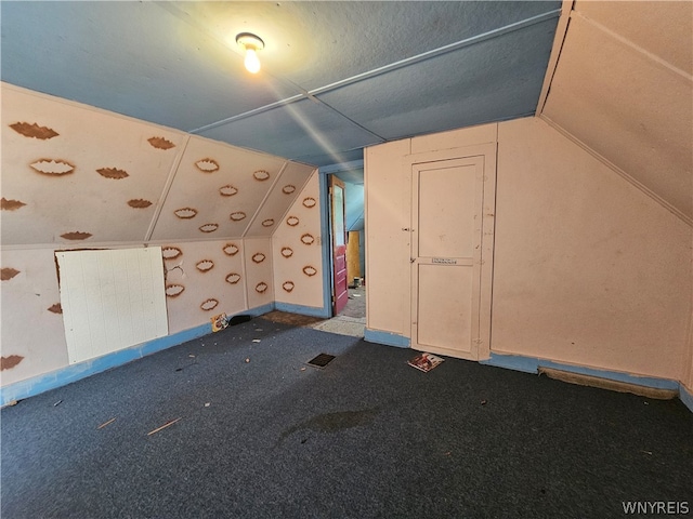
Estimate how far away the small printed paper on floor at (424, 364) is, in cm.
251.0
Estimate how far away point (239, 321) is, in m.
3.699
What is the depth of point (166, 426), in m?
1.754
